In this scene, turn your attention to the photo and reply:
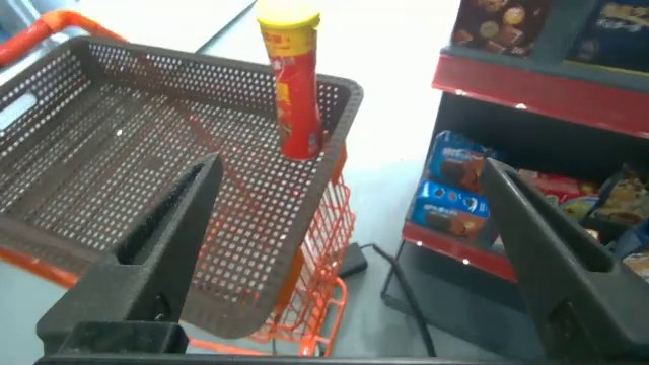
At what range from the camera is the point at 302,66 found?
0.354m

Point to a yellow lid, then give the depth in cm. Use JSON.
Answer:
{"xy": [288, 14], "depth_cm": 31.7}

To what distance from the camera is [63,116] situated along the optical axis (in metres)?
0.543

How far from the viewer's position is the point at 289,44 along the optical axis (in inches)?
13.01

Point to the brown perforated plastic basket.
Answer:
[122, 132]
